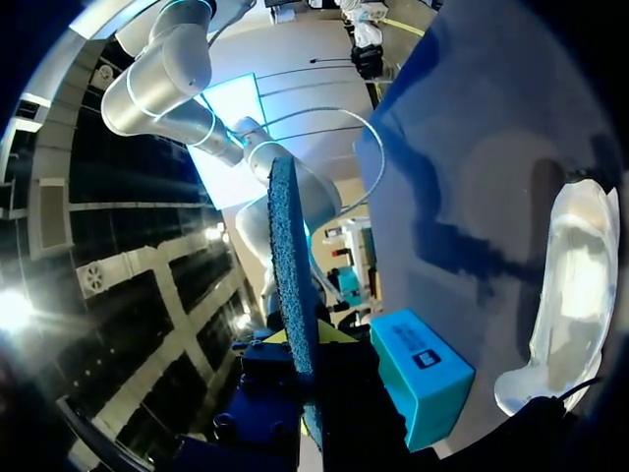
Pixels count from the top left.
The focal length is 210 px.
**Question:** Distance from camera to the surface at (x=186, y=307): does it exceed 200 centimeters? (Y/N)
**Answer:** Y.

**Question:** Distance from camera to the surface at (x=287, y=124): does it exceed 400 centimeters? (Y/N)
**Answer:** N.

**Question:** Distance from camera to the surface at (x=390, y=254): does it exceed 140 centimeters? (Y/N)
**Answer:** N.

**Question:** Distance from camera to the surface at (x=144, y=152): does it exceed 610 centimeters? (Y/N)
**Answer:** N.

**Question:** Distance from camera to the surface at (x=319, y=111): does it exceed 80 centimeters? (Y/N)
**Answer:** Y.

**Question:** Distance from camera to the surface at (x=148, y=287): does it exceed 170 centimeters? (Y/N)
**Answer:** Y.

